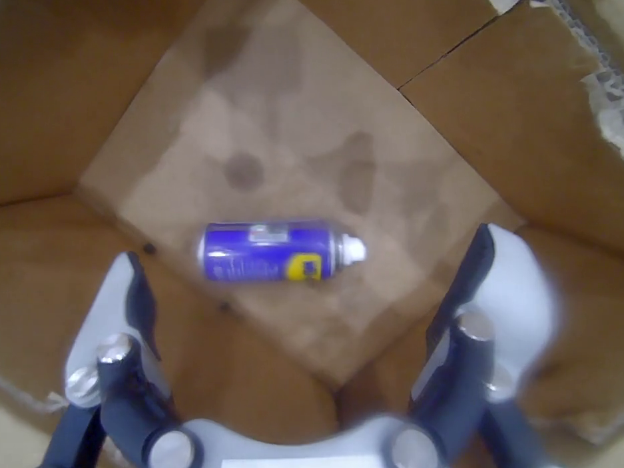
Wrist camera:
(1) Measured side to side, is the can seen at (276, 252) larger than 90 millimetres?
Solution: no
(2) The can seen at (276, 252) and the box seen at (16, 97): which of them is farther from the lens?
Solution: Probably the can.
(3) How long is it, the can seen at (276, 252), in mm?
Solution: My estimate is 121 millimetres.
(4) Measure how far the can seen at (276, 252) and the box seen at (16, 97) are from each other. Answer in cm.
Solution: Estimated: 16.0 centimetres.
